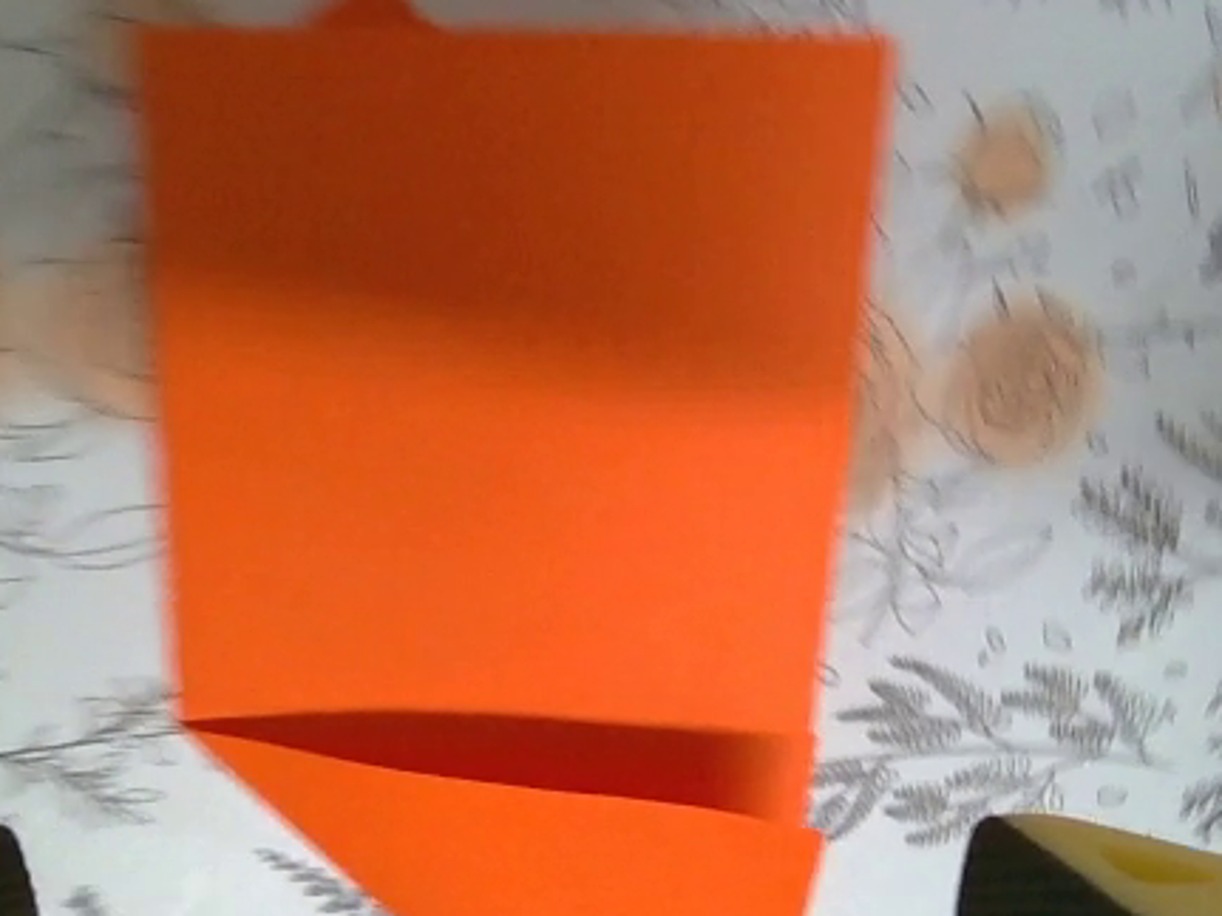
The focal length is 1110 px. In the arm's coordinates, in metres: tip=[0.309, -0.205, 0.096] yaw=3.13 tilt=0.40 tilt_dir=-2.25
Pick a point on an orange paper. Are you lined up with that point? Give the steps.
Orange paper: pixel (508, 296)
Spot straight below the gripper: (357, 626)
Offset right in the picture ~ 0.022 m
Offset up in the picture ~ 0.049 m
Picture right, in the arm's axes = (cos(yaw), sin(yaw)) = (cos(3.13), sin(3.13)) = (-1.000, 0.012)
Picture up, in the arm's axes = (-sin(yaw), cos(yaw)) = (-0.012, -1.000)
Move = offset right * picture right + offset up * picture up = 0.022 * (-1.000, 0.012) + 0.049 * (-0.012, -1.000) = (-0.023, -0.049) m
Target = tip + move = (0.309, -0.205) + (-0.023, -0.049) = (0.286, -0.254) m
Length of the move = sqrt((-0.023)**2 + (-0.049)**2) = 0.054 m
Lined up (within 0.02 m)? 0.054 >= 0.02, so no
